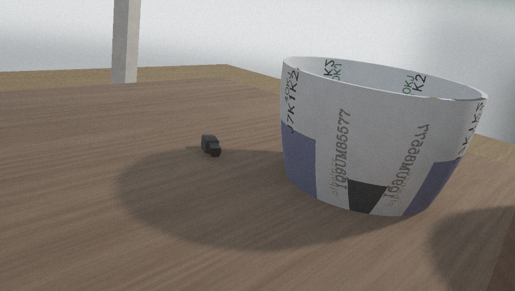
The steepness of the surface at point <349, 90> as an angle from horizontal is 88 deg.
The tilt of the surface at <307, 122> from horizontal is 82 deg.
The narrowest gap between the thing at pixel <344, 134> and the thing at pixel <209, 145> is 4.5 centimeters.
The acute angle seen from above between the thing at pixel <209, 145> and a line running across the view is 70 deg.
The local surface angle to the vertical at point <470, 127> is 5 deg.
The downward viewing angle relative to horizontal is 18 deg.
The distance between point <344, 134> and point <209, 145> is 11.6 centimeters.
